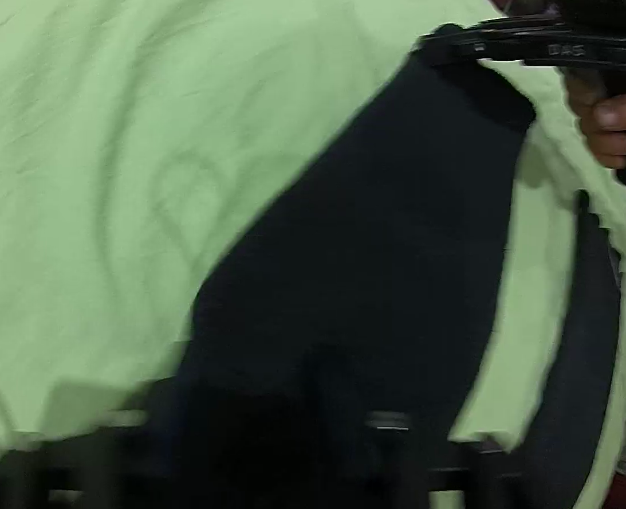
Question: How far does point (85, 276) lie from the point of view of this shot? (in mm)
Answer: Around 86 millimetres.

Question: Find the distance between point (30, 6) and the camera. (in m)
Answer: Around 0.094 metres.

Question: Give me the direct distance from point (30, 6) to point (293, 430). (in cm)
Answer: Around 21.1 centimetres.

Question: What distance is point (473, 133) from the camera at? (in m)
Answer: Around 0.192 metres.

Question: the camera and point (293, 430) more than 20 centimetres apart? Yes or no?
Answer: No.

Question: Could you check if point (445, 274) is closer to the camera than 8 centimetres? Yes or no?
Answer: No.

